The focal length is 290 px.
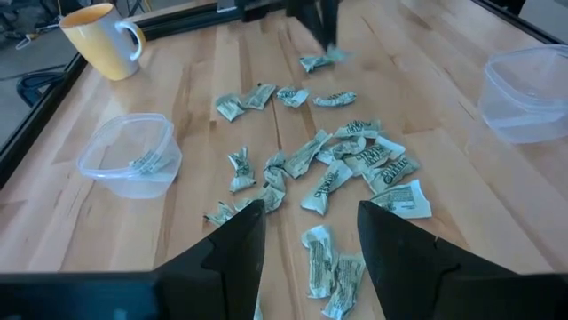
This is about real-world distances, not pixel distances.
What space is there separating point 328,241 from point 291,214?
0.047 meters

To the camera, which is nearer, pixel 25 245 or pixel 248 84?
pixel 25 245

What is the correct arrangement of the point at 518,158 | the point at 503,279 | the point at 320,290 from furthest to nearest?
the point at 518,158
the point at 320,290
the point at 503,279

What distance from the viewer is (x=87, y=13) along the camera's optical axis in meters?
0.462

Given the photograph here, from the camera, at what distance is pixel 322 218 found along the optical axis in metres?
0.258

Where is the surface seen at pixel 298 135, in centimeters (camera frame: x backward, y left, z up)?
(-33.4, -1.4, 3.2)

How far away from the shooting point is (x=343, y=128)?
311mm

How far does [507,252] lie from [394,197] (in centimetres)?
8.8

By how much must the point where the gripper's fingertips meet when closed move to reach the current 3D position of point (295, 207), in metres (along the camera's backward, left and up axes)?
(-0.161, 0.002, -0.023)

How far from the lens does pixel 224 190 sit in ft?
0.976

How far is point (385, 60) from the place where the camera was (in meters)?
0.409

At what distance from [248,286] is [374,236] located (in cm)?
4.1

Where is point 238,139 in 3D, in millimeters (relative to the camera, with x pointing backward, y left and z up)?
(-348, 59, 29)

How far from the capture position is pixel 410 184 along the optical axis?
0.826 feet

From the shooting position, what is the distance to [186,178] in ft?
1.045

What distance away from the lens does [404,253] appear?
0.237ft

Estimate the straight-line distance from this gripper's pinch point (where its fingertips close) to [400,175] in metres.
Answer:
0.186

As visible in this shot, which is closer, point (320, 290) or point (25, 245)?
point (320, 290)

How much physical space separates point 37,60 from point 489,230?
404.7 centimetres

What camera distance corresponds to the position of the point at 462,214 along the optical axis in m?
0.238

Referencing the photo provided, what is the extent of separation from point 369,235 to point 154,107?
415 millimetres

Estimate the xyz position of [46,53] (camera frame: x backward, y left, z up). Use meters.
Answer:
(-3.035, 2.564, 1.165)

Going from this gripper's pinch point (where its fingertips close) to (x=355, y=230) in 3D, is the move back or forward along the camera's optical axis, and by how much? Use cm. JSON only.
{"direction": "forward", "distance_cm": 13.5}

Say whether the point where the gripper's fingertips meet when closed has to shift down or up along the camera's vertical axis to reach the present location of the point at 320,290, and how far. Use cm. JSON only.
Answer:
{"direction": "down", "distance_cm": 7.4}

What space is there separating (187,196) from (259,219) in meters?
0.233

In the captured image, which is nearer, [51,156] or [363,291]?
[363,291]

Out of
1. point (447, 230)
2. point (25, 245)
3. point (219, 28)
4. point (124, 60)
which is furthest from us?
point (219, 28)
